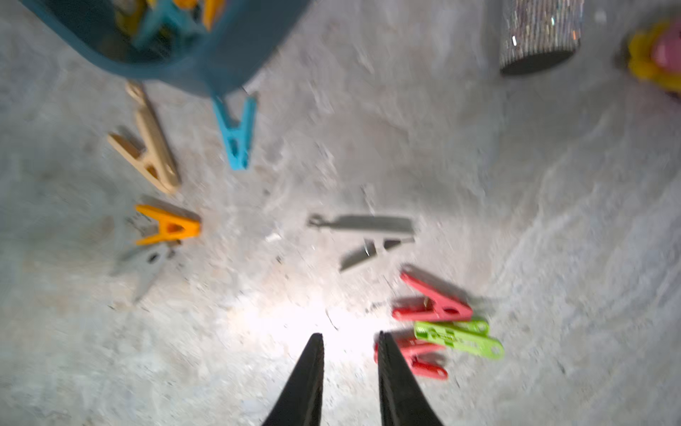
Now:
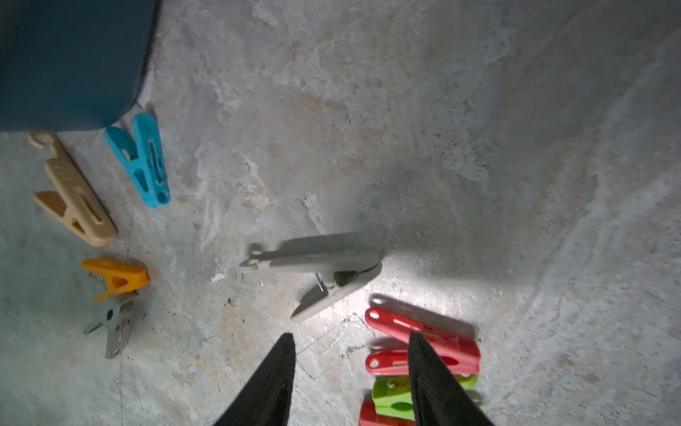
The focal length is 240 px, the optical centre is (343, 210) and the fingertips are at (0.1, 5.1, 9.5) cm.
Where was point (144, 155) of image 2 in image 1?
[244, 127]
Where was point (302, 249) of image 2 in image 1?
[354, 223]
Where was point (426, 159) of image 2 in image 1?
[451, 177]
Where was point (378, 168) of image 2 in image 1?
[420, 176]
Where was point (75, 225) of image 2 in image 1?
[148, 169]
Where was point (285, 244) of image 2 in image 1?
[341, 218]
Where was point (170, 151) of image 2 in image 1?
[260, 129]
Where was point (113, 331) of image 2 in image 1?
[151, 274]
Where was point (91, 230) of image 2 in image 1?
[165, 177]
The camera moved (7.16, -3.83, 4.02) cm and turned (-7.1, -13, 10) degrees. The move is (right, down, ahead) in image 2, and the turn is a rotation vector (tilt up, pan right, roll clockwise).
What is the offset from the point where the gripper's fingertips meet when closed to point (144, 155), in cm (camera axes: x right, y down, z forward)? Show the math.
Match in image 1: (244, 127)
Lens distortion: small
Without the rotation = (244, 127) rotated by (7.1, 13, -10) degrees = (285, 113)
Parallax in x = 285 - 144 = 141 px
Pixels from centre = 285 - 343 = -58 px
Depth = (focal length * move right - pixels from centre * move ahead) / parallax = (240 * 7.16 - (-58) * 4.02) / 141 = (1718.4 - (-233.16)) / 141 = 1951.56 / 141 = 13.8 cm
Right of the camera: about -11.5 cm
Down from the camera: about -3.0 cm
From the fingertips = (right, down, depth) - fingertips = (-11.5, -3.0, 13.8) - (0.1, 5.1, 9.5) = (-11.6, -8.1, 4.3) cm
Would the fingertips close on that exact spot? no
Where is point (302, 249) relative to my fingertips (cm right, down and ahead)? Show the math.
Match in image 1: (354, 223)
Lens distortion: small
Without the rotation = (354, 223) rotated by (7.1, 13, -10) degrees = (410, 186)
Parallax in x = 410 - 302 = 108 px
Pixels from centre = 410 - 343 = 67 px
Depth = (focal length * move right - pixels from centre * move ahead) / parallax = (240 * 7.16 - 67 * 4.02) / 108 = (1718.4 - 269.34) / 108 = 1449.06 / 108 = 13.4 cm
Right of the camera: about -2.3 cm
Down from the camera: about 2.0 cm
From the fingertips = (right, down, depth) - fingertips = (-2.3, 2.0, 13.4) - (0.1, 5.1, 9.5) = (-2.4, -3.1, 3.9) cm
Would the fingertips close on that exact spot? no
